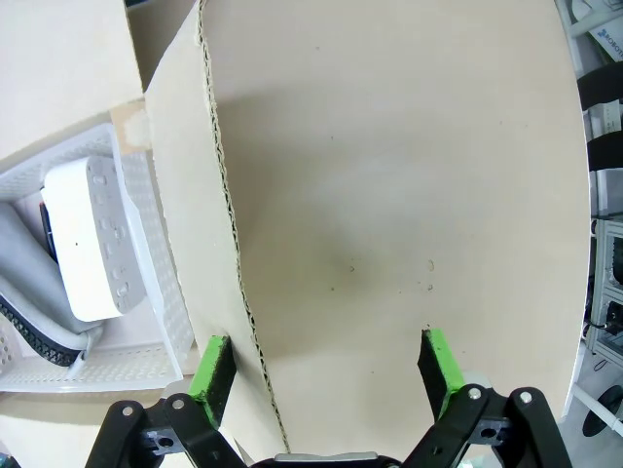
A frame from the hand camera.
From the viewpoint of this shot, is the spot at (425,216) under 0.14 m away? Reply YES or NO.
Answer: NO
Less than 0.48 m from the camera: is that where the spot at (307,150) is? Reply YES or NO.
Answer: YES
I want to know how far the spot at (56,429) is from the camera. Answer in m.
Answer: Approx. 0.245 m
The spot at (511,35) is how far from the camera? Answer in m.
Answer: Approx. 0.292 m
I want to know how far the spot at (307,150) is from the spot at (568,172). Answer in m.
Answer: Approx. 0.290 m
Estimate the distance from the camera to the spot at (567,72). Answer in m.
Answer: Approx. 0.300 m
Depth to the spot at (329,270), please. Answer in m.
Answer: Approx. 0.326 m
